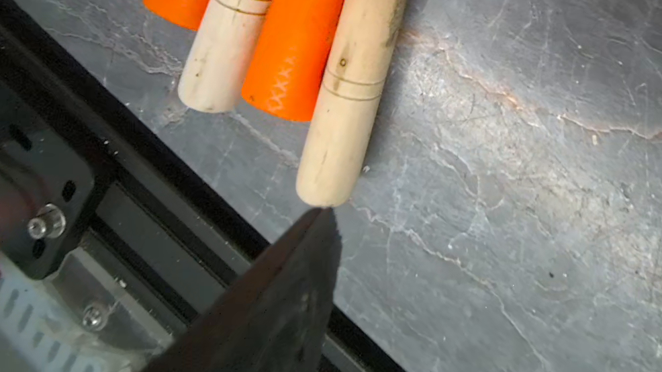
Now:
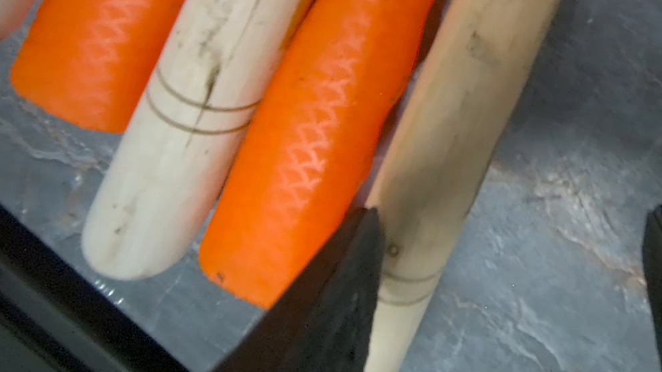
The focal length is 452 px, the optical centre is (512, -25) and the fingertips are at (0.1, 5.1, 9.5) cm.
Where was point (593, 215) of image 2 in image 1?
[475, 57]
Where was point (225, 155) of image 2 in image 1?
[254, 29]
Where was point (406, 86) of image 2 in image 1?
out of view
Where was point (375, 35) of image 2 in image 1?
out of view
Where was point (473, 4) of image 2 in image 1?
out of view
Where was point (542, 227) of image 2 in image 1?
[446, 70]
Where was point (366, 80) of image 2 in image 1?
out of view
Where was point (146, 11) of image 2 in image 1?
out of view
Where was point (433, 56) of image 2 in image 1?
out of view
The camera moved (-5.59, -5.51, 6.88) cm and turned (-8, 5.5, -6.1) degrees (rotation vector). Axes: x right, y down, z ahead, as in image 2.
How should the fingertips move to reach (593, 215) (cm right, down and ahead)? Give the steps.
Same point in image 1: (475, 57)
Lens distortion: small
Corrected for the turn = (475, 57) rotated by (8, -5.5, 6.1) degrees = (427, -13)
Disparity in y = -13 - 215 = -228 px
Pixels from centre = -13 - (-25) = 12 px
Depth = (focal length * move down - pixels from centre * move ahead) / disparity = (452 * (-5.51) - 12 * 6.88) / (-228) = (-2490.52 - 82.56) / (-228) = -2573.08 / (-228) = 11.3 cm
Right of the camera: about 2.0 cm
Down from the camera: about 5.6 cm
Offset = (right, down, depth) - fingertips = (2.0, 5.6, 11.3) - (0.1, 5.1, 9.5) = (1.9, 0.5, 1.8) cm
Between the fingers? maybe
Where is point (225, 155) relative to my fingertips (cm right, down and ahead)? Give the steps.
Same point in image 1: (254, 29)
Lens distortion: small
Corrected for the turn = (254, 29) rotated by (8, -5.5, 6.1) degrees = (193, -65)
Disparity in y = -65 - 155 = -220 px
Pixels from centre = -65 - (-25) = -40 px
Depth = (focal length * move down - pixels from centre * move ahead) / disparity = (452 * (-5.51) - (-40) * 6.88) / (-220) = (-2490.52 - (-275.2)) / (-220) = -2215.32 / (-220) = 10.1 cm
Right of the camera: about -6.4 cm
Down from the camera: about 3.8 cm
Offset = (right, down, depth) - fingertips = (-6.4, 3.8, 10.1) - (0.1, 5.1, 9.5) = (-6.5, -1.3, 0.6) cm
Between the fingers? no
